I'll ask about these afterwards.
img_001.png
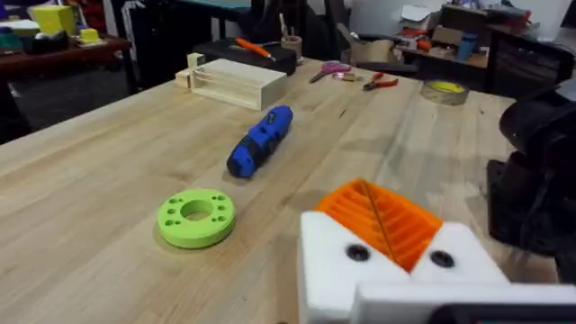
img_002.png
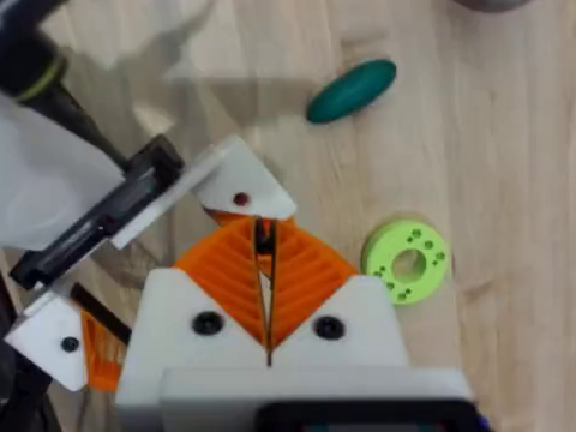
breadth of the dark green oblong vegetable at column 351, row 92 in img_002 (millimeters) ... 35
